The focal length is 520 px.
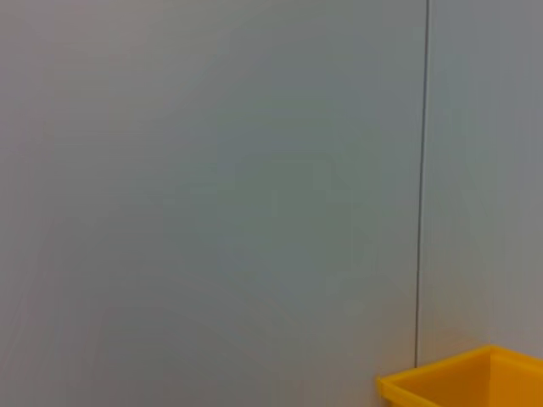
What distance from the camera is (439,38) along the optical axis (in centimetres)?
38.5

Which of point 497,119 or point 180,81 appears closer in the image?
point 180,81

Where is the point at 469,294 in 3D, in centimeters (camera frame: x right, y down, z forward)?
(16.8, 7.3, 42.9)

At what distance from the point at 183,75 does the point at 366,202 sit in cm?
15.5

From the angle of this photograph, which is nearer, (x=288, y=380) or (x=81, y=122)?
(x=81, y=122)

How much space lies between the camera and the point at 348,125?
0.34m

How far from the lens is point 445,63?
1.279 feet

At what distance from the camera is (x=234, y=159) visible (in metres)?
0.30

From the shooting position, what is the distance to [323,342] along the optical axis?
0.35 m

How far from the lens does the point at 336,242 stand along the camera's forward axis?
0.35 m

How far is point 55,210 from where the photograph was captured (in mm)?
252

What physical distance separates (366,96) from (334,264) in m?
0.12

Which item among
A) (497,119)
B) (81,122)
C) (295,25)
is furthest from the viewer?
(497,119)

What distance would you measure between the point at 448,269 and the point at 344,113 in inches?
6.33

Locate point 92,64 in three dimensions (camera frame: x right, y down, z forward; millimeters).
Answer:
(-85, -69, 255)

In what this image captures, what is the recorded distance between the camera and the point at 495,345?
454mm

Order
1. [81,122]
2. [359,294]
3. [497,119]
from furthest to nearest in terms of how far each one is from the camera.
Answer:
[497,119] → [359,294] → [81,122]

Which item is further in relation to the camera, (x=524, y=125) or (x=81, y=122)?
(x=524, y=125)

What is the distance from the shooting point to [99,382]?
0.885ft

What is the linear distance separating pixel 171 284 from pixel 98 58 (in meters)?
0.12

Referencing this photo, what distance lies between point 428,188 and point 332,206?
9.3cm

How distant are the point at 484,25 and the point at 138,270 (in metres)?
0.33

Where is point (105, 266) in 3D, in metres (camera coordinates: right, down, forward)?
(-0.082, 0.031, 0.267)
